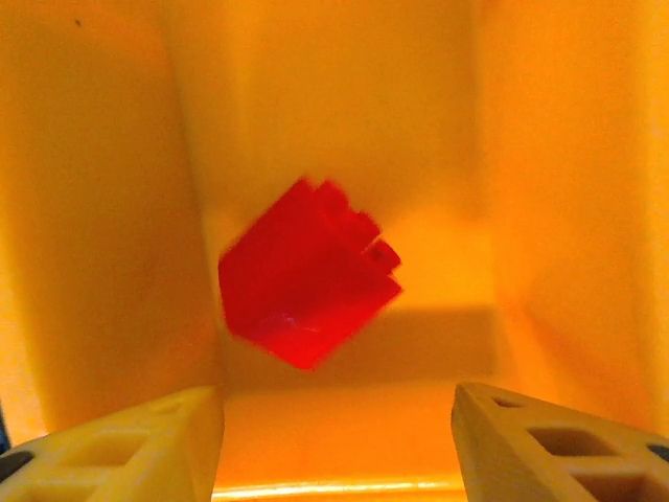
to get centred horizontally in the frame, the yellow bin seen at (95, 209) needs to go right.
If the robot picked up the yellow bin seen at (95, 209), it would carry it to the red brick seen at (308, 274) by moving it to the right in the frame.
